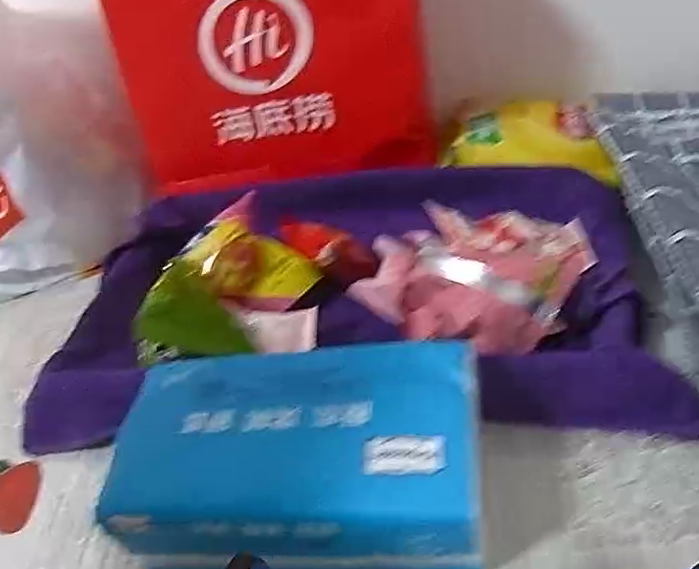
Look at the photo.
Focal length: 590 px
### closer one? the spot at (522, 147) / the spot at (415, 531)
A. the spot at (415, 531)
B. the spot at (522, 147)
A

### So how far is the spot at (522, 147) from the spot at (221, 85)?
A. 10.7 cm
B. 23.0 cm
B

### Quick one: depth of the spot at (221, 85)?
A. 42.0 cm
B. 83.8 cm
A

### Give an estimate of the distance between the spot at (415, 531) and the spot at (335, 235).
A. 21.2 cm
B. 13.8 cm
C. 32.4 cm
A

